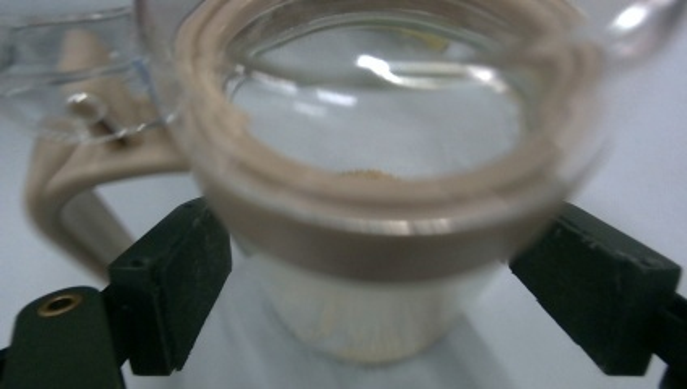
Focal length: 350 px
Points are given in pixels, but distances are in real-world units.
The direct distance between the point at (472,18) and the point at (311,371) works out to 22.4 cm.
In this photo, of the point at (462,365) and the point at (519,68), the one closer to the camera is the point at (462,365).
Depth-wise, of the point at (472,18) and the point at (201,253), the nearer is the point at (201,253).
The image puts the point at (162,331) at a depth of 6.4 cm.
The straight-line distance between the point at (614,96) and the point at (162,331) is 23.6 cm.
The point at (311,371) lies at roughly 11.8 cm from the camera.
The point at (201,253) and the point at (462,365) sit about 9.3 cm from each other.
